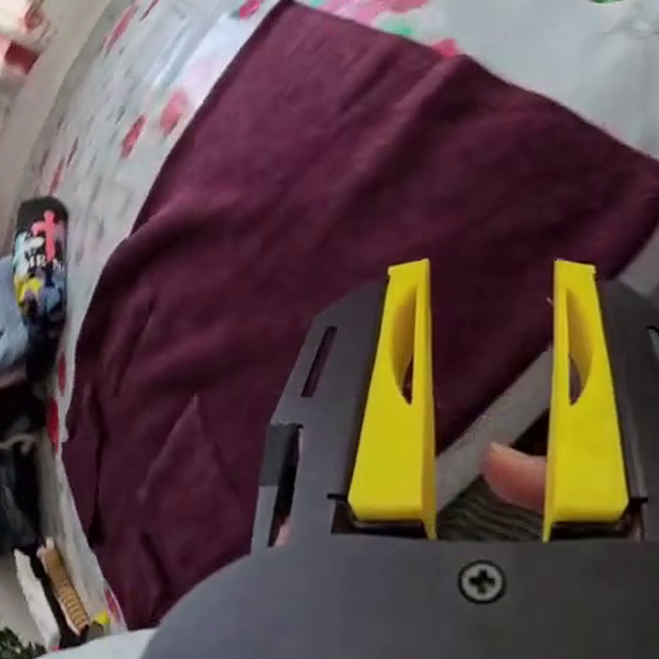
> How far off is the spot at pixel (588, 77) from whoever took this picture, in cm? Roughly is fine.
about 21 cm
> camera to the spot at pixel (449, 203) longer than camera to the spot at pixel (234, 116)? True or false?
false
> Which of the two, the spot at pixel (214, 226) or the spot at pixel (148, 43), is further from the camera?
the spot at pixel (148, 43)
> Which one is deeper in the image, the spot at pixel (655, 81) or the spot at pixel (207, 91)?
the spot at pixel (207, 91)
